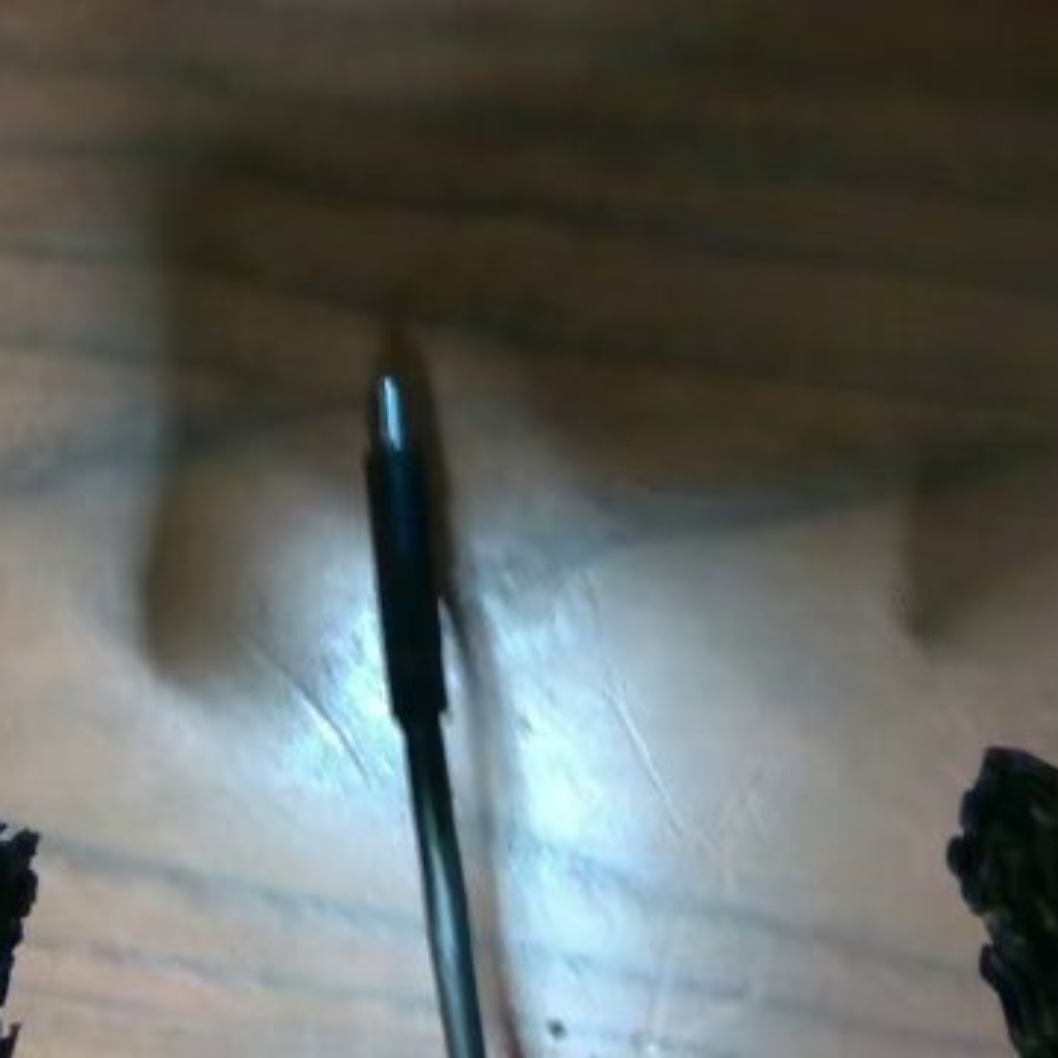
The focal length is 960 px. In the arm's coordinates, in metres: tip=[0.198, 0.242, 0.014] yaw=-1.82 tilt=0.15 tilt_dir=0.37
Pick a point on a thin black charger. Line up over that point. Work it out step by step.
Thin black charger: pixel (412, 648)
Where the gripper would land: (471, 739)
Offset right in the picture ≈ -0.007 m
Offset up in the picture ≈ 0.014 m
Picture right, in the arm's axes = (cos(yaw), sin(yaw)) = (cos(-1.82), sin(-1.82)) = (-0.247, -0.969)
Picture up, in the arm's axes = (-sin(yaw), cos(yaw)) = (0.969, -0.247)
Move = offset right × picture right + offset up × picture up = -0.007 × (-0.247, -0.969) + 0.014 × (0.969, -0.247) = (0.015, 0.003) m
Target = tip + move = (0.198, 0.242) + (0.015, 0.003) = (0.213, 0.245) m
Length of the move = √(0.015² + 0.003²) = 0.015 m
Lined up to begin with (within 0.02 m)? 0.015 < 0.02, so yes
